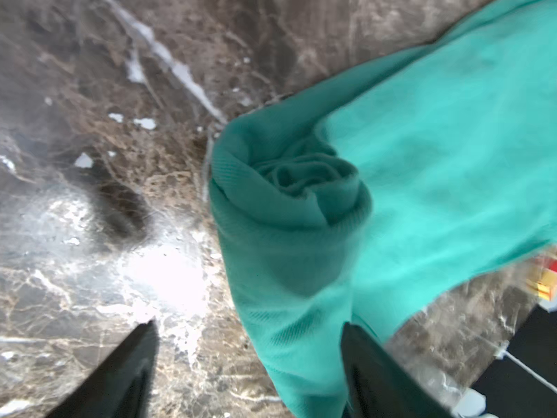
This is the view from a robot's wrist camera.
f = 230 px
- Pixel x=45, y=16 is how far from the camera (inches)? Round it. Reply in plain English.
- The camera is 3 inches from pixel x=45, y=16.
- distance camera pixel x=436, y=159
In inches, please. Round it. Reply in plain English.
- The camera is 7 inches from pixel x=436, y=159.
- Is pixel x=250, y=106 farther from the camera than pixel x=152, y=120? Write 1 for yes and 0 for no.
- 1
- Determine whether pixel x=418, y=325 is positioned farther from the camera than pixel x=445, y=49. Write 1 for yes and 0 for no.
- 1
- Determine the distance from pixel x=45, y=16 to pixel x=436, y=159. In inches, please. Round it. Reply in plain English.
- My estimate is 9 inches.
